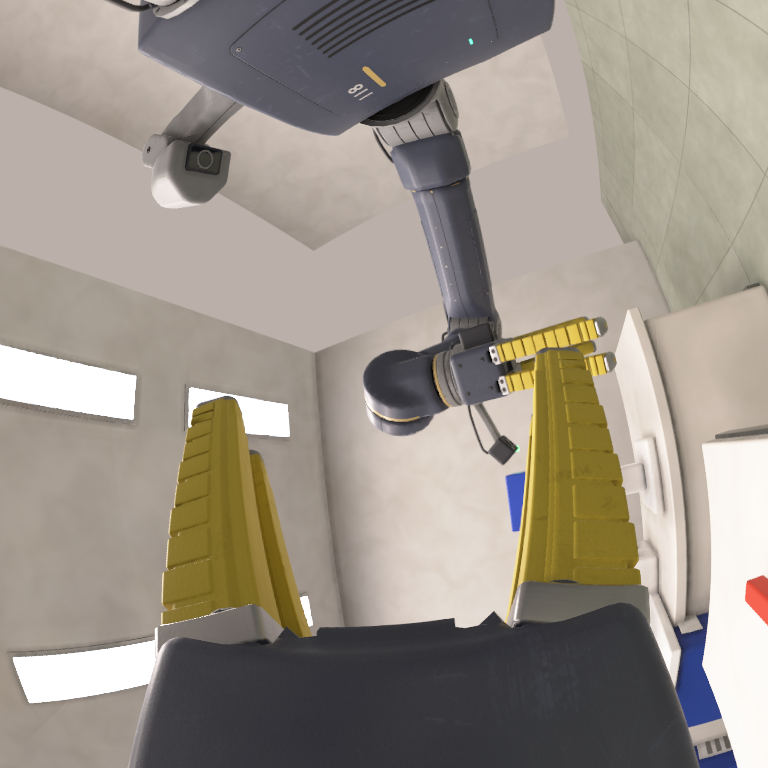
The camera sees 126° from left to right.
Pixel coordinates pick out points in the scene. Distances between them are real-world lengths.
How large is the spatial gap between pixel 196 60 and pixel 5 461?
2.81 m

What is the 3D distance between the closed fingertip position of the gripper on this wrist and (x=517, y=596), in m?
0.10

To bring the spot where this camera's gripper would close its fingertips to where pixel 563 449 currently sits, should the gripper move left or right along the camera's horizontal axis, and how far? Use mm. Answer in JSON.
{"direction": "right", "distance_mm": 43}

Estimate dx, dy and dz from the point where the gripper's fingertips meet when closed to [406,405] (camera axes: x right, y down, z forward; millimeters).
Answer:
(22, 10, 225)

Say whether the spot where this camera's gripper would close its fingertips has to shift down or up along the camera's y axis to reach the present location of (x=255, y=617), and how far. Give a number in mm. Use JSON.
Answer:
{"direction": "down", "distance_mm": 30}

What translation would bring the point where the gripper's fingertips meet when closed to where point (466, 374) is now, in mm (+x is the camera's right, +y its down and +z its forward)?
(78, -22, 188)

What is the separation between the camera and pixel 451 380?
357 mm

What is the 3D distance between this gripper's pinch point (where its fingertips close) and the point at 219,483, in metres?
0.08

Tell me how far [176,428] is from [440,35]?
3198mm

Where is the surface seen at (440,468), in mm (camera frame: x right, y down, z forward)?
(570, 852, 3416)

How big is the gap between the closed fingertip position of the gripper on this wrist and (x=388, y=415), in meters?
0.24

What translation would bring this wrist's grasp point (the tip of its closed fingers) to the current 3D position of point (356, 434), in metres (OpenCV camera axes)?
(-0.324, 0.577, 3.893)

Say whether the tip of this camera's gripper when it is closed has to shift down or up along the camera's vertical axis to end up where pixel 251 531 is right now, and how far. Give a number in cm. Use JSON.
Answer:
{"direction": "down", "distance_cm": 2.4}

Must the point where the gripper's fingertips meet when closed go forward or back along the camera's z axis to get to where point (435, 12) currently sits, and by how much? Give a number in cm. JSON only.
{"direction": "forward", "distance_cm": 2.2}

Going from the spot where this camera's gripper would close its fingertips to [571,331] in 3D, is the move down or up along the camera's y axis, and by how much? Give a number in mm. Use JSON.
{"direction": "up", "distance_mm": 56}

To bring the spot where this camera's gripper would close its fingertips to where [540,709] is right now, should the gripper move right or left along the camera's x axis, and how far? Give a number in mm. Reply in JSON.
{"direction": "right", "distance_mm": 19}

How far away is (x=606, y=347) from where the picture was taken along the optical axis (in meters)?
2.72

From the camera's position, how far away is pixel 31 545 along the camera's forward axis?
51.72 inches

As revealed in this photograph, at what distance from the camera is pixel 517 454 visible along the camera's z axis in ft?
9.94

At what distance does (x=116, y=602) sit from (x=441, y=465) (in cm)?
322.1
